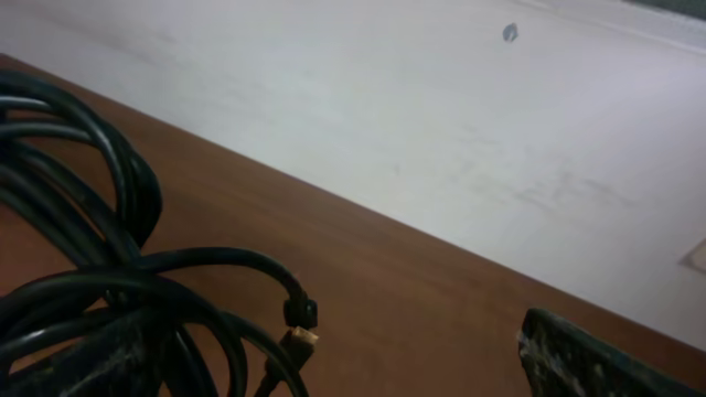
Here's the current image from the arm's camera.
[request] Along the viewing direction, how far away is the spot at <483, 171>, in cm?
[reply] 53.2 centimeters
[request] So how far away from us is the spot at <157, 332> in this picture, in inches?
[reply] 3.4 inches
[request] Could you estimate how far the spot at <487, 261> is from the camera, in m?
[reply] 0.604 meters
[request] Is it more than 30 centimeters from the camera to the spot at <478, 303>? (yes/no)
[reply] Yes
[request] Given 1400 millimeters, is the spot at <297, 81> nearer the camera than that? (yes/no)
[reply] Yes
